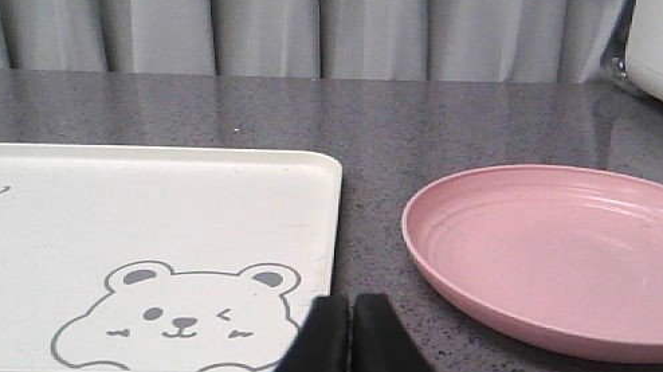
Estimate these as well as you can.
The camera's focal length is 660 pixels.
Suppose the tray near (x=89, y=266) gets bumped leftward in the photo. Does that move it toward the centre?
no
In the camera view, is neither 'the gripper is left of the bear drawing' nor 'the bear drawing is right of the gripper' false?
no
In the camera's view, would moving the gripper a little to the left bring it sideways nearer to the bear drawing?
yes
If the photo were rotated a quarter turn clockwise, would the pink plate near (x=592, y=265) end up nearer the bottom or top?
bottom
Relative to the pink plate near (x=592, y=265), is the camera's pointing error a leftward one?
yes
